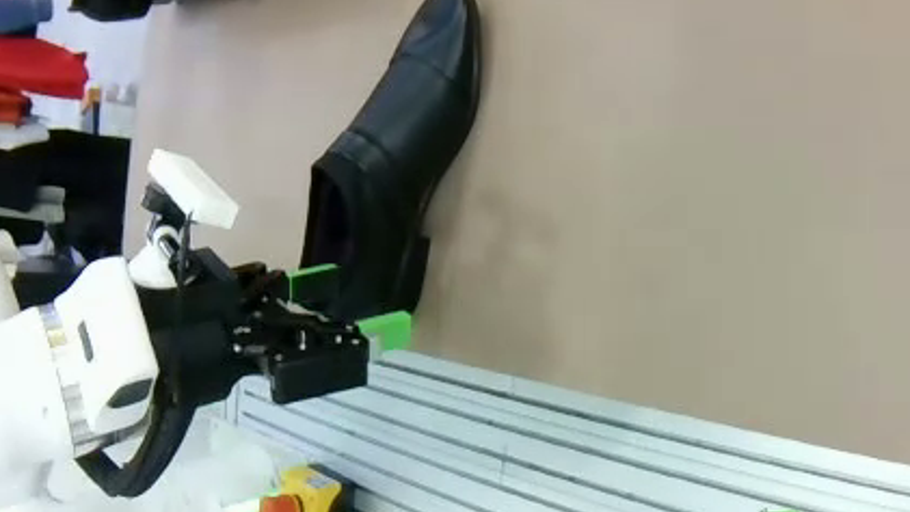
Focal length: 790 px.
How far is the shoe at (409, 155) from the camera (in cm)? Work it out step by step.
Actual size ≈ 8.4 cm
Opposite edges: (340, 134), (448, 167)
Size in the image = sqrt((448 - 340)^2 + (167 - 134)^2) = 113 px
Distance = focal length * actual size / size in the image = 790 * 8.4 / 113 = 58.7 cm
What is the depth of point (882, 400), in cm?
40.6
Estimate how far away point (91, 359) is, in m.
0.343
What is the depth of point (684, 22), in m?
0.478
